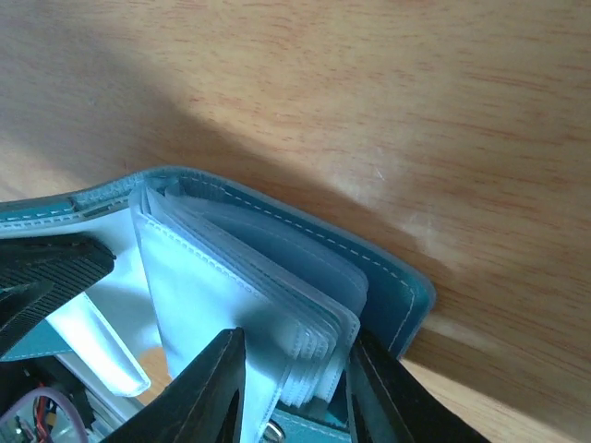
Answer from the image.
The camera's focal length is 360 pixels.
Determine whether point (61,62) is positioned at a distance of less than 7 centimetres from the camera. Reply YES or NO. NO.
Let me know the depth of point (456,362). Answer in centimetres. 8.6 centimetres.
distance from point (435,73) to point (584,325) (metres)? 0.054 metres.
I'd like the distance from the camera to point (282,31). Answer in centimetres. 7.9 centimetres.
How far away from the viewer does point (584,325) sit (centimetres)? 6.7 centimetres.
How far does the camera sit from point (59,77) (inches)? 5.5 inches.
